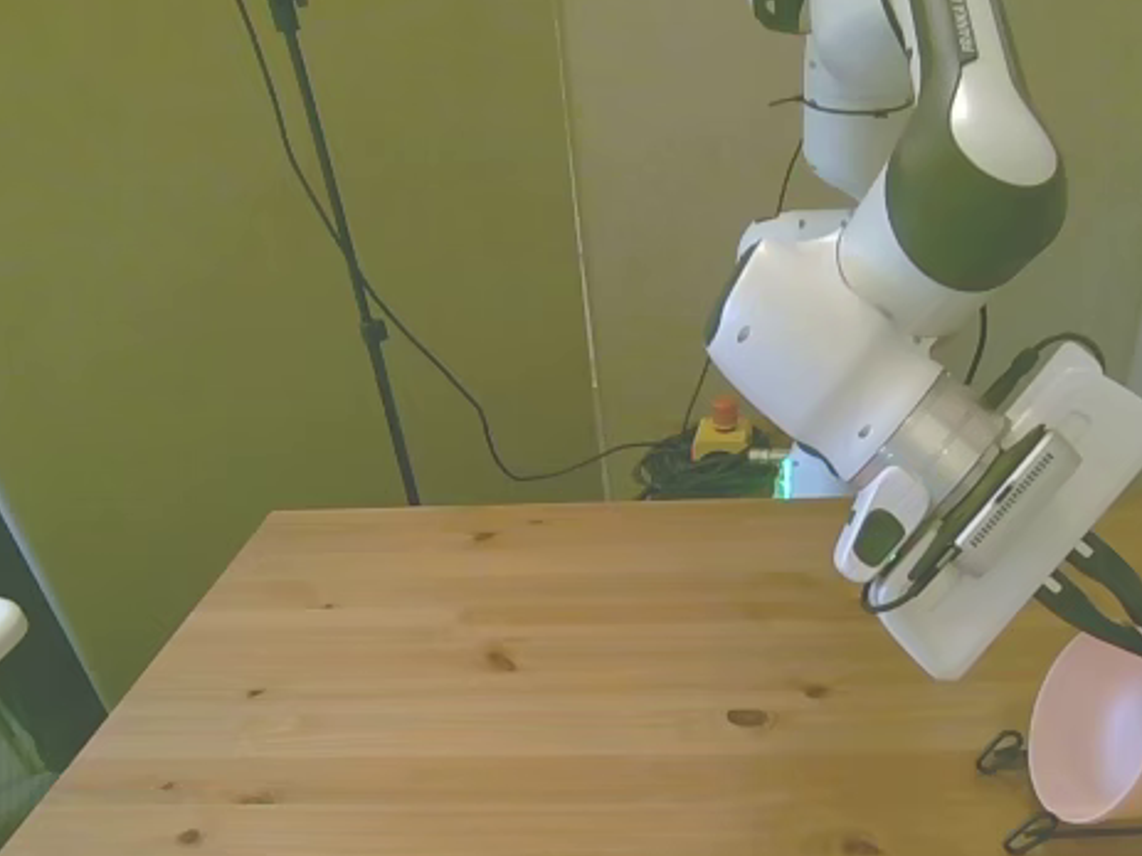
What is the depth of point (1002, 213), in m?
0.496
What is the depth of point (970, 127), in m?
0.499
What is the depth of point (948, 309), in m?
0.556
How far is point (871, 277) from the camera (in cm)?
56.1
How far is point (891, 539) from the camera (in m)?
0.553
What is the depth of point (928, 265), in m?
0.526
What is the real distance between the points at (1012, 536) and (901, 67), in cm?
33.2
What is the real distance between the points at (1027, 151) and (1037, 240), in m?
0.044
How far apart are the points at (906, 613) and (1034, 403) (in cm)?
13.9
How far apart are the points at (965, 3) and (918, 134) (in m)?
0.126
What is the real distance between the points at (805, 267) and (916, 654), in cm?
23.2
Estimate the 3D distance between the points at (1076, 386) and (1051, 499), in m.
0.065
